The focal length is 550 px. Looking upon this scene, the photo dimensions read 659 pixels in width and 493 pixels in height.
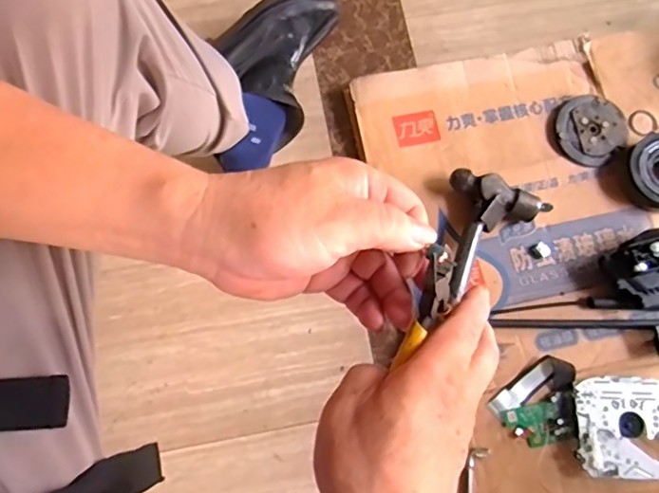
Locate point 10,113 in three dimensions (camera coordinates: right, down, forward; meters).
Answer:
(-0.149, -0.063, 0.257)

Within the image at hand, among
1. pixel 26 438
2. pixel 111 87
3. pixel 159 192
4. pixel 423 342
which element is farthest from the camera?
pixel 111 87

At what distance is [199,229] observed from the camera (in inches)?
9.97

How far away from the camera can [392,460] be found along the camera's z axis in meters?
0.24

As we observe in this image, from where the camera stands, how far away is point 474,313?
295 millimetres

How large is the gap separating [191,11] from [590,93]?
0.61 meters

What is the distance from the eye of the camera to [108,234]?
26.7 centimetres

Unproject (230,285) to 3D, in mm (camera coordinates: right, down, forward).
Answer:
(-51, 20, 280)

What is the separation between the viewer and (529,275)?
28.69 inches

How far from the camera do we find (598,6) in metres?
0.85

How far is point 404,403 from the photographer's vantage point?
24.7 cm

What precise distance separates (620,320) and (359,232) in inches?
22.96

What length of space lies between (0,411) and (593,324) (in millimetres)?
657

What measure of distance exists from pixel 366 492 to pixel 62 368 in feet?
0.69

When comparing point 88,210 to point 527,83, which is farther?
point 527,83

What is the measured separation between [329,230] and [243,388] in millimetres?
509

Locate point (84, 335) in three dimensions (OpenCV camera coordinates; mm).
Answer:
(-158, 57, 352)

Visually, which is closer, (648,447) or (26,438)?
(26,438)

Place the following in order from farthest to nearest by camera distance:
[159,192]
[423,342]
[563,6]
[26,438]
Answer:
1. [563,6]
2. [26,438]
3. [423,342]
4. [159,192]

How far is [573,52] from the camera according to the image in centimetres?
79.5

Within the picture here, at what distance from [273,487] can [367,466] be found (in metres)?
0.49

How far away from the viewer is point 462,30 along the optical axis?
33.22 inches
